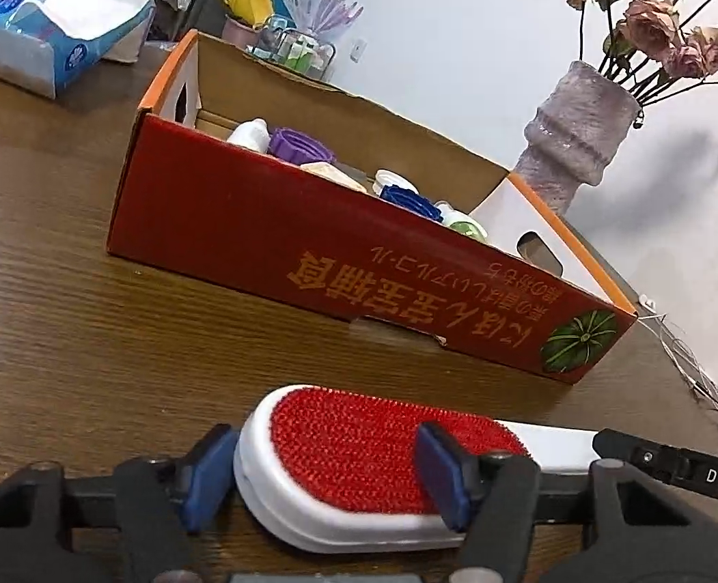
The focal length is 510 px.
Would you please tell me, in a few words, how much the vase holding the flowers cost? Sorry, I can't tell its price.
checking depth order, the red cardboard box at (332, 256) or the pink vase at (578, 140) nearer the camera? The red cardboard box.
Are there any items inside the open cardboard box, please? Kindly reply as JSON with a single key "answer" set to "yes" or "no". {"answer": "yes"}
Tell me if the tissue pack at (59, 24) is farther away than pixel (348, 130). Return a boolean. False
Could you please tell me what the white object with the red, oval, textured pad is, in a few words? A lint brush
